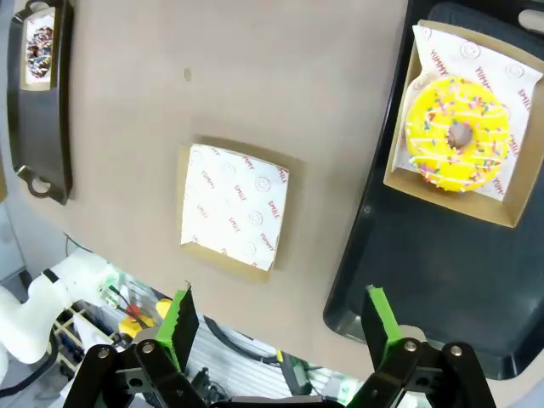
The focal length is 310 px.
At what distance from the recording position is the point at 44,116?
460mm

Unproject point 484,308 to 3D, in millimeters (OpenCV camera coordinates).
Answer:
(238, 112, 284)

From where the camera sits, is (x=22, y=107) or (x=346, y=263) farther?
(x=22, y=107)

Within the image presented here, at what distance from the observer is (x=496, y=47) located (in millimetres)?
171

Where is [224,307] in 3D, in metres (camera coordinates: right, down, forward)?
(-0.076, 0.143, 0.439)

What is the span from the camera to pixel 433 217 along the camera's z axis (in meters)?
0.272

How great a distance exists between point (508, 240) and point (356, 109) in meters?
0.203

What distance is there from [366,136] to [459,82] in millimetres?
102

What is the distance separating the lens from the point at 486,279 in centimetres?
27.2

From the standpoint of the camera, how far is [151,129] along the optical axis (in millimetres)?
367

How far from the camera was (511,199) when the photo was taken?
0.220 metres

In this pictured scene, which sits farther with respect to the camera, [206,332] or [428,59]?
[206,332]

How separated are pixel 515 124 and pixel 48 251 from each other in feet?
11.402

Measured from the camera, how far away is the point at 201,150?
0.332 metres

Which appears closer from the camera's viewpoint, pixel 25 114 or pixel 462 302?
pixel 462 302

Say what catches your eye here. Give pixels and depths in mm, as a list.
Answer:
- empty box [235,208]: 353 mm
- yellow donut [459,133]: 217 mm

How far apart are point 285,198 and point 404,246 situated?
0.439 feet

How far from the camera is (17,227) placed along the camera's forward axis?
279.1 cm
